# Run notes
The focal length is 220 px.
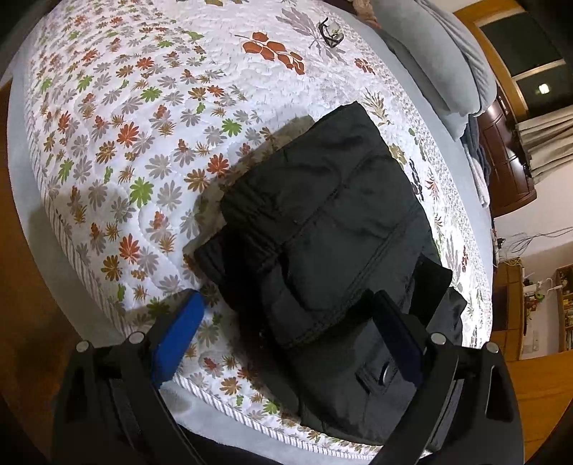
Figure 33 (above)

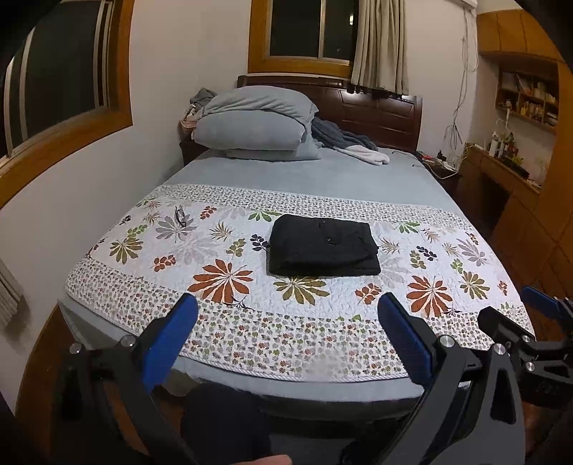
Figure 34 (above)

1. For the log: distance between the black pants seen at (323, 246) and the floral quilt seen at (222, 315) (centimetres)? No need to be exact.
Approximately 34cm.
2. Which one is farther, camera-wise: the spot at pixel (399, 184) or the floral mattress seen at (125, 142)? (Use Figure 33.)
That's the spot at pixel (399, 184).
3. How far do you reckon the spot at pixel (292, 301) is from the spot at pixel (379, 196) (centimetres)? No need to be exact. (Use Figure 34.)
roughly 80cm
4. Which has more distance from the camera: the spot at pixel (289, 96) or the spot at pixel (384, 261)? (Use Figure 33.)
I'd go with the spot at pixel (289, 96).
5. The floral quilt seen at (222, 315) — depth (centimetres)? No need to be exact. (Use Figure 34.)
Looks like 50cm.
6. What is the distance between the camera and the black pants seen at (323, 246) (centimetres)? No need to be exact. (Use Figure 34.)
It's roughly 65cm from the lens.
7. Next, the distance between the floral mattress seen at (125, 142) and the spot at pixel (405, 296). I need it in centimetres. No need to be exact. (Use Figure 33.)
Roughly 21cm in a straight line.
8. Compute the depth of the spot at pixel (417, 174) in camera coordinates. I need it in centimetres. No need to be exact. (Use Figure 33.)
About 37cm.
